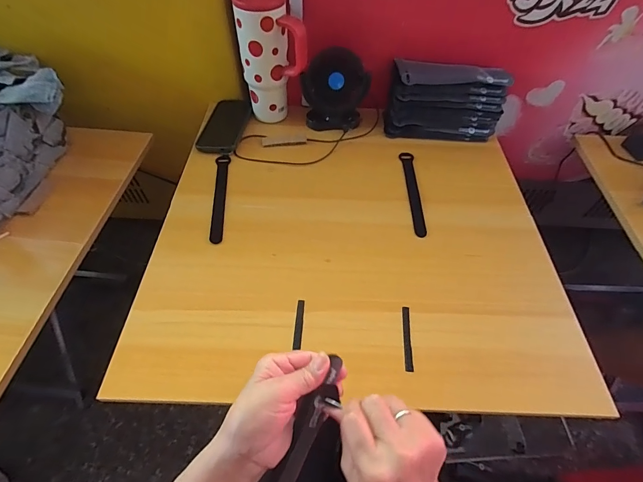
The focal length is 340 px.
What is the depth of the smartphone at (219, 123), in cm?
67.5
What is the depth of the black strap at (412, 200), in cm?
58.9
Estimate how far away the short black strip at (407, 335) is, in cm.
43.8
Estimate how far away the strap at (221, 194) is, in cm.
57.6
